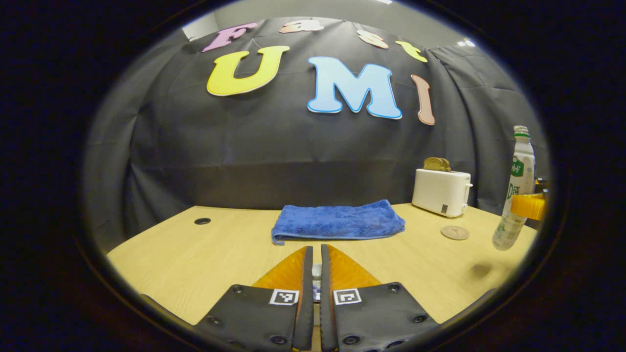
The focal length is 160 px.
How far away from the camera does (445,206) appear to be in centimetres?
37.4

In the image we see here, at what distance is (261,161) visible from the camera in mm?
501

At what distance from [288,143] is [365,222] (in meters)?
0.361

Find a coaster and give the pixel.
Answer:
[455,232]

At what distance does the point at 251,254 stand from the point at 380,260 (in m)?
0.264

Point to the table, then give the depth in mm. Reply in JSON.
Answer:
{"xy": [196, 264], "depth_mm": 199}

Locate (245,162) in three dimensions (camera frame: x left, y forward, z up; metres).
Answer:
(0.231, 0.497, 0.059)

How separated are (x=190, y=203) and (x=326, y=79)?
2.649 feet

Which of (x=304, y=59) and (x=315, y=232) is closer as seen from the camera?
(x=315, y=232)

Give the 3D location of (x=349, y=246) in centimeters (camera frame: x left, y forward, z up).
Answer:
(-8.3, 31.5, -17.6)

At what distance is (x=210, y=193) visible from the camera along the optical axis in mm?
521

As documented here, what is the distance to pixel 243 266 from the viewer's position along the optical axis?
0.231m

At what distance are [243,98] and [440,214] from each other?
867 mm

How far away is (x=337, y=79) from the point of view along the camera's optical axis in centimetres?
48.0

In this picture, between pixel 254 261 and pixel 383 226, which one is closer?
pixel 254 261

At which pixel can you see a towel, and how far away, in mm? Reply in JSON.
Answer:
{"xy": [337, 222], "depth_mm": 380}

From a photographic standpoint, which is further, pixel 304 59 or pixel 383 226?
pixel 304 59

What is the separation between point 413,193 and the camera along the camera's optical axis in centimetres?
58.1

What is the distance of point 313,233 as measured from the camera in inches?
13.78

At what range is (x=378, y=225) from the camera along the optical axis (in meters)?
0.365

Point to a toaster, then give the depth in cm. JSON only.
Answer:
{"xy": [441, 191], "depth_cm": 39.7}
